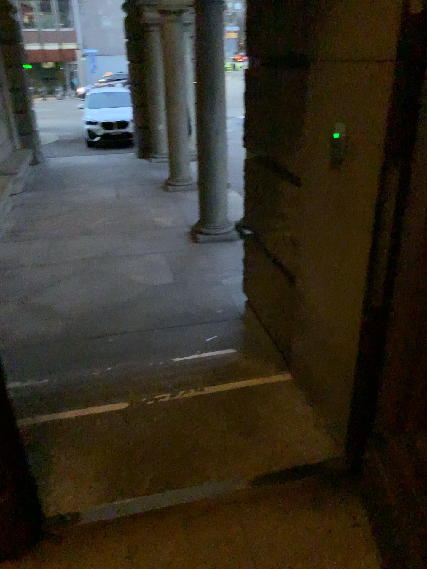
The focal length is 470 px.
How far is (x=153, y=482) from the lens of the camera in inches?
71.7

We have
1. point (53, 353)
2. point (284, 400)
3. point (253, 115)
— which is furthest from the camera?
point (53, 353)

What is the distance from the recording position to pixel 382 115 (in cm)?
138

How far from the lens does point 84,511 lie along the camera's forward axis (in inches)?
66.5

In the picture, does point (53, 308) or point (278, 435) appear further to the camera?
point (53, 308)

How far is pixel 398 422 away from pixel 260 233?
156cm

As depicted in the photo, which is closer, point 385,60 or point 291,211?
point 385,60

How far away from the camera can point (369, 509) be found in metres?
1.61

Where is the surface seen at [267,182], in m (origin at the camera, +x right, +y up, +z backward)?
(0.30, 0.53, -2.58)

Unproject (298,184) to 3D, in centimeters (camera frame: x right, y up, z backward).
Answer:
(38, 42, -210)

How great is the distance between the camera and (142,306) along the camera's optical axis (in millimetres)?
4887

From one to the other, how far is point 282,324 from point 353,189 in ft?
3.72

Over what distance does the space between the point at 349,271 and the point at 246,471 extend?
2.90ft

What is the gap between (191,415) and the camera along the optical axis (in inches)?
85.4

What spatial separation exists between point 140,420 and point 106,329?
2392mm

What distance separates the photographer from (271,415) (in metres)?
2.14

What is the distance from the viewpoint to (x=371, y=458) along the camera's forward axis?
1.61m

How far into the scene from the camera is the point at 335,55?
161cm

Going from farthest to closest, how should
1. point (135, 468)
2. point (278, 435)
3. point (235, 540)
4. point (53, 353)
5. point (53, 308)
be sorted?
1. point (53, 308)
2. point (53, 353)
3. point (278, 435)
4. point (135, 468)
5. point (235, 540)

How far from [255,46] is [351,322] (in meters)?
1.63

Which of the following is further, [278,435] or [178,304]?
[178,304]

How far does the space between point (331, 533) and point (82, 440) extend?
107 centimetres

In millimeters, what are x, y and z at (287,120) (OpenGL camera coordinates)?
(345, 734, -2184)
